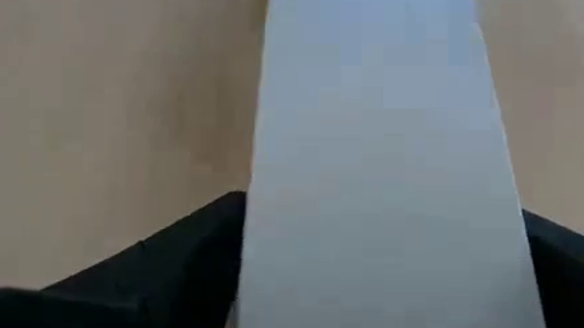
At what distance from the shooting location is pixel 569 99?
0.15 m

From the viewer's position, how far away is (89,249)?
11.8 centimetres

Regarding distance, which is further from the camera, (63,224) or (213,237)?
(63,224)

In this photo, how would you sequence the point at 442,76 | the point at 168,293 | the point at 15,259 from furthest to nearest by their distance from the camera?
1. the point at 15,259
2. the point at 442,76
3. the point at 168,293

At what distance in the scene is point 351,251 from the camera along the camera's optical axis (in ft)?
0.26

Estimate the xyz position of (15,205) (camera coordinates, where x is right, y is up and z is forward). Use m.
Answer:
(-0.074, -0.011, 0.122)

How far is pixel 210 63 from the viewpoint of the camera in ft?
0.49

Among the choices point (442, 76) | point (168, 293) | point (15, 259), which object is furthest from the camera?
point (15, 259)

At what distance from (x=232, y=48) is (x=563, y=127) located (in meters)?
0.12

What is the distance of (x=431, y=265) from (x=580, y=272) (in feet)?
0.08

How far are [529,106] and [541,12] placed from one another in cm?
5.4

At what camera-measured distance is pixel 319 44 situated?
99 millimetres

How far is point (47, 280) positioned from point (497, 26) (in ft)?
0.58

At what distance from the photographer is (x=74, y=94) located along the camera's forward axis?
13.8cm

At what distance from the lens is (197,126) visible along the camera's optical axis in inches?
5.39

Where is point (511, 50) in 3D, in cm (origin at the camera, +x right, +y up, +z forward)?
(8.7, 4.5, 16.4)

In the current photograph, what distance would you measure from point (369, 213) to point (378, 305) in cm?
1.7

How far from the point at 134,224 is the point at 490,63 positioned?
0.448 feet

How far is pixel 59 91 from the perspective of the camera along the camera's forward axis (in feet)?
0.45

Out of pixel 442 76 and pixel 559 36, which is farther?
pixel 559 36

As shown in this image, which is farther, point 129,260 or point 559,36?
point 559,36

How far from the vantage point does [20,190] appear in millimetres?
124

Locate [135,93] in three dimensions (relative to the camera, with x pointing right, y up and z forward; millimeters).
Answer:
(-49, 23, 140)
